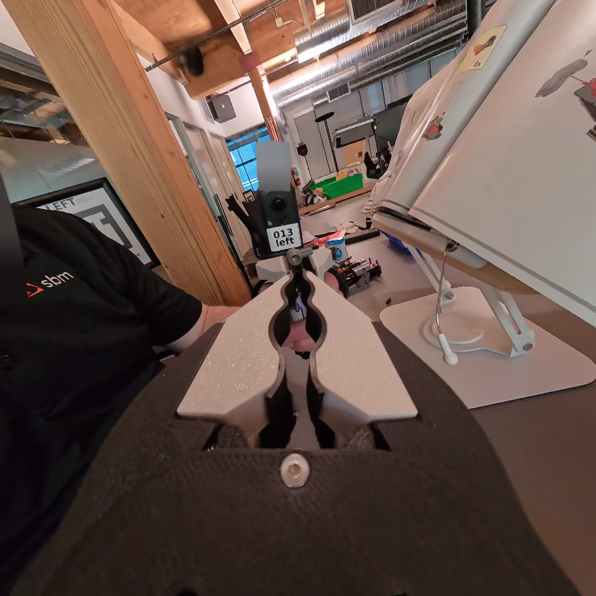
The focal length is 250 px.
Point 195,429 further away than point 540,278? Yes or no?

no

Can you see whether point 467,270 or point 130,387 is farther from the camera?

point 130,387

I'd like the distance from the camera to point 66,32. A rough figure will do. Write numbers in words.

fifty-eight centimetres

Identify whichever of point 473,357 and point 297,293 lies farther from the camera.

point 473,357

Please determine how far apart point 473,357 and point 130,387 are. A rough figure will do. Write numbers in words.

forty-four centimetres

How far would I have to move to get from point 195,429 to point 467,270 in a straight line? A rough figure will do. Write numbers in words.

twenty-two centimetres

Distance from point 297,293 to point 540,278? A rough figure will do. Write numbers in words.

fourteen centimetres

